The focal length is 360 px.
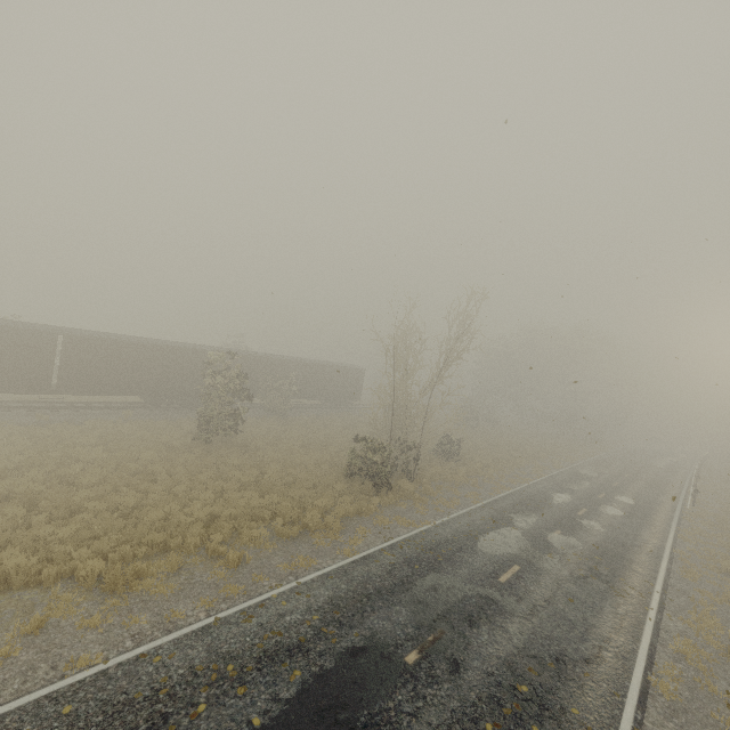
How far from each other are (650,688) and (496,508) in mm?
9775

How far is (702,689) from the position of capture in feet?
29.1

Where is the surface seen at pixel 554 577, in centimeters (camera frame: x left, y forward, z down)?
(-647, 1243, 724)

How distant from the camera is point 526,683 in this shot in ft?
25.9

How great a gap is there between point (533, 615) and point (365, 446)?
10.2 meters

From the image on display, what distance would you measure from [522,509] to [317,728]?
50.3ft

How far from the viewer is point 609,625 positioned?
10.4 m

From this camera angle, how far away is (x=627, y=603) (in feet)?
38.4

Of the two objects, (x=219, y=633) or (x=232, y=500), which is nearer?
(x=219, y=633)

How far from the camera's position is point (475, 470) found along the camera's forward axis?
80.7 feet

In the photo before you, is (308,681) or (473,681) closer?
(308,681)

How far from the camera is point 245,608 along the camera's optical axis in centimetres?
890

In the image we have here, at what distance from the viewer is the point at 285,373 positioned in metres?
33.4

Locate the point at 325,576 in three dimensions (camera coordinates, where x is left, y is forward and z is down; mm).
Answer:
(1148, 10648, 6173)

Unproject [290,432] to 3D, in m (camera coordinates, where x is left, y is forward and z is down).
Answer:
(5.40, 26.39, 4.91)

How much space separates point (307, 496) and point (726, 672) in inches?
544

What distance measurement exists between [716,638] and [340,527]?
1202 centimetres

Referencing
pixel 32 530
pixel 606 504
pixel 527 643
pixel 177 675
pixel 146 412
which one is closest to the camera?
pixel 177 675

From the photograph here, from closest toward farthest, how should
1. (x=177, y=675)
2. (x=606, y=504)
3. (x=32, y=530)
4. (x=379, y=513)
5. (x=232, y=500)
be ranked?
(x=177, y=675) < (x=32, y=530) < (x=232, y=500) < (x=379, y=513) < (x=606, y=504)

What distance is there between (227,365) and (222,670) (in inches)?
594

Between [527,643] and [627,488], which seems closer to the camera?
[527,643]

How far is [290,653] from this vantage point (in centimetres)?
771
